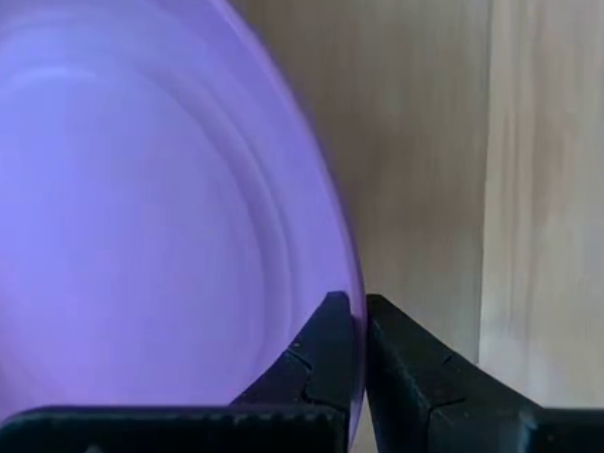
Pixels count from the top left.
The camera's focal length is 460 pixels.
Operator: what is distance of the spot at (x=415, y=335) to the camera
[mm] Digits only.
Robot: 80
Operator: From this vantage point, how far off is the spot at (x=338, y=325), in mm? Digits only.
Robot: 86
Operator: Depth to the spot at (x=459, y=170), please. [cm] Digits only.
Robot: 26.1
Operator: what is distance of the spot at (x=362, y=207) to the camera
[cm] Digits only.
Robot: 28.7
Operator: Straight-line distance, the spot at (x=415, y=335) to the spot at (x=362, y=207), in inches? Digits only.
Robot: 8.2
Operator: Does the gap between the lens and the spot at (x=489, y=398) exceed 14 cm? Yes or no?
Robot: no
